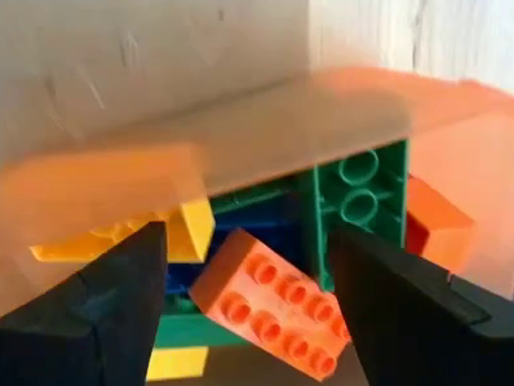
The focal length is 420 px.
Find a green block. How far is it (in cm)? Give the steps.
Location: (353, 189)
Edge pixels: (305, 233), (404, 204)
Apparent size = sqrt((404 - 305)**2 + (233 - 204)**2) = 103 px
Physical size ~ 3.4 cm
Distance from the camera = focal length * physical size / apparent size = 420 * 3.4 / 103 = 13.9 cm
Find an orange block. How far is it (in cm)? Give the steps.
Location: (255, 293)
Edge pixels: (253, 342), (300, 272)
Apparent size = sqrt((300 - 253)**2 + (342 - 272)**2) = 84 px
Physical size ~ 3.0 cm
Distance from the camera = focal length * physical size / apparent size = 420 * 3.0 / 84 = 15.0 cm
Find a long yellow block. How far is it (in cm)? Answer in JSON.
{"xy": [189, 222], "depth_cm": 12.7}
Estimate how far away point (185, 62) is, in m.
0.152
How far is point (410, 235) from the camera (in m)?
0.148
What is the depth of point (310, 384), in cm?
18.4
